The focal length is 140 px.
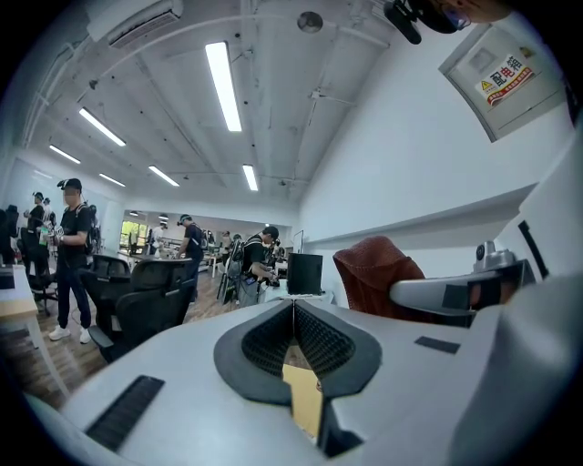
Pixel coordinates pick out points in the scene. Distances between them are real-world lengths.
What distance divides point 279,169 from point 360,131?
2.579m

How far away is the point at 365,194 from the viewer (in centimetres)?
114.8

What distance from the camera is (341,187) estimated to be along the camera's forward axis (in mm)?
1710

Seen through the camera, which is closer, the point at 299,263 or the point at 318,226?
the point at 299,263

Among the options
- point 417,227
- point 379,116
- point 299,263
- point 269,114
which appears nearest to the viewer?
point 417,227

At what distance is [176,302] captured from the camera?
1.884 feet

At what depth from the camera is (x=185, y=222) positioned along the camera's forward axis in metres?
2.288

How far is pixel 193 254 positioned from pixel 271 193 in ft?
11.222

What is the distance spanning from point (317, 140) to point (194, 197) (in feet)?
15.293

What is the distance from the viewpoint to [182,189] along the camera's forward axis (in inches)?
170.02

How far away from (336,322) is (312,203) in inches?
126.34

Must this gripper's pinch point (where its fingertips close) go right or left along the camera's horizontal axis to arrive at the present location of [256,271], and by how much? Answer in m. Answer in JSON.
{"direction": "left", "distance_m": 0.420}

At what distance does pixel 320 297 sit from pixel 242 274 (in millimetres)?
965

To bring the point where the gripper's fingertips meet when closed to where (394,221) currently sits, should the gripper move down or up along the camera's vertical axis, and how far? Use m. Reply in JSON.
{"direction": "up", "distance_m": 0.119}

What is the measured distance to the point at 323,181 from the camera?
98.71 inches

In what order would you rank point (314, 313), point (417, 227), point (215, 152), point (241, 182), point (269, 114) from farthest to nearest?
1. point (241, 182)
2. point (215, 152)
3. point (269, 114)
4. point (417, 227)
5. point (314, 313)

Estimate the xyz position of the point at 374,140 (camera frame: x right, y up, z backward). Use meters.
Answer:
(0.742, 0.824, -0.999)

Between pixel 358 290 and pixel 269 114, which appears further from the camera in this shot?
pixel 269 114

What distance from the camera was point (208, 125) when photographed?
207.0 cm

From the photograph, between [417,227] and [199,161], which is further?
[199,161]

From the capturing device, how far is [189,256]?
217.4 centimetres

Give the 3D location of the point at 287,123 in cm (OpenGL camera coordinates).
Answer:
(-9.1, 191.9, -206.3)

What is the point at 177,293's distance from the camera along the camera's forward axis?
564mm

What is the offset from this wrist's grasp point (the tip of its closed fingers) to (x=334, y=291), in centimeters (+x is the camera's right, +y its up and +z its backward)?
(57.3, -77.6, -165.3)

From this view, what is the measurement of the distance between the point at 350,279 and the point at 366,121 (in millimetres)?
1693

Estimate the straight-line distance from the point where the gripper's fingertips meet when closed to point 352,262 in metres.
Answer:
0.067

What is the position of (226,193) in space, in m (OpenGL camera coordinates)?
(-2.421, 1.404, -4.663)
